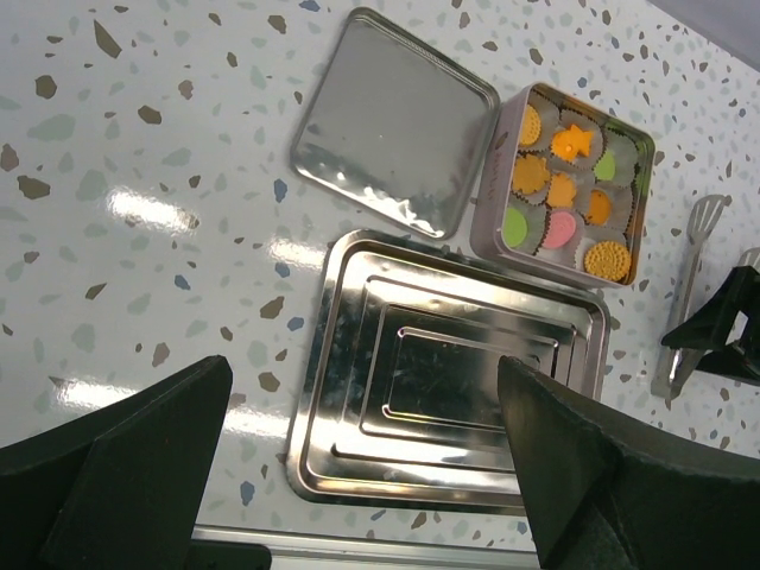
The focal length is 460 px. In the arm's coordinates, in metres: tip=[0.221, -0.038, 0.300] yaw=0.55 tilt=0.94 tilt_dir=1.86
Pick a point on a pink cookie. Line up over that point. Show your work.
Pink cookie: at (561, 232)
Where the gripper would land: (267, 332)
Offset right in the picture ≈ 0.310 m
Offset up in the picture ≈ 0.107 m
Picture right, in the arm's axes = (cos(yaw), sin(yaw)) = (cos(0.55), sin(0.55)) = (0.853, 0.523)
Picture up, in the arm's axes = (-sin(yaw), cos(yaw)) = (-0.523, 0.853)
Move = offset right × picture right + offset up × picture up = 0.310 × (0.853, 0.523) + 0.107 × (-0.523, 0.853) = (0.208, 0.253) m
New position = tip + move = (0.221, -0.038) + (0.208, 0.253) = (0.429, 0.215) m
Length of the move = √(0.208² + 0.253²) = 0.328 m
Lined up before moving (within 0.02 m)? 0.328 ≥ 0.02, so no
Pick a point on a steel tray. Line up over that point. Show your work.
Steel tray: at (397, 422)
Where the gripper would land: (267, 332)
Offset right in the picture ≈ 0.128 m
Offset up in the picture ≈ -0.090 m
Picture right, in the arm's axes = (cos(yaw), sin(yaw)) = (cos(0.55), sin(0.55)) = (0.853, 0.523)
Picture up, in the arm's axes = (-sin(yaw), cos(yaw)) = (-0.523, 0.853)
Move = offset right × picture right + offset up × picture up = 0.128 × (0.853, 0.523) + (-0.090) × (-0.523, 0.853) = (0.156, -0.010) m
New position = tip + move = (0.221, -0.038) + (0.156, -0.010) = (0.377, -0.048) m
Length of the move = √(0.156² + (-0.010)²) = 0.156 m
Lined up before moving (within 0.02 m)? 0.156 ≥ 0.02, so no
